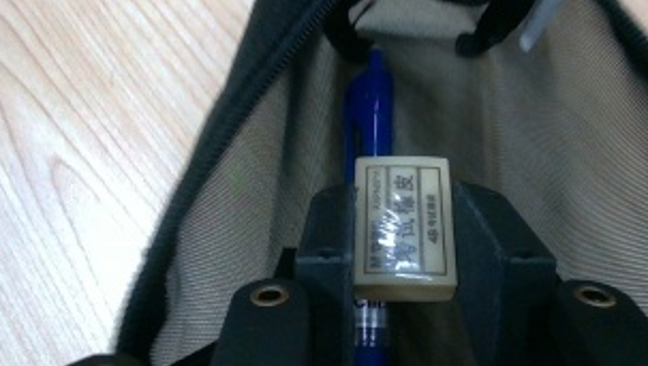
Input: Which has the larger distance to the camera, the small cream eraser at [405, 227] or the blue pen at [366, 140]?
A: the blue pen
B: the small cream eraser
Output: A: the blue pen
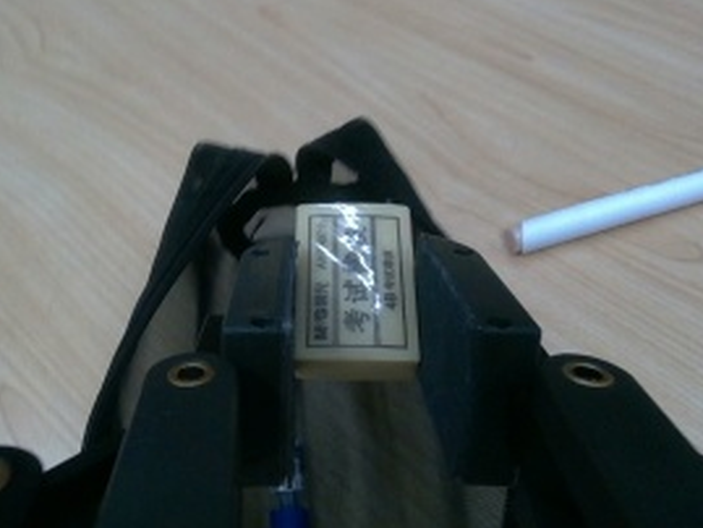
Input: Which has the larger distance to the camera, the spot at pixel [95, 341] or the cream eraser at [354, 291]?
A: the cream eraser at [354, 291]
B: the spot at pixel [95, 341]
Output: B: the spot at pixel [95, 341]
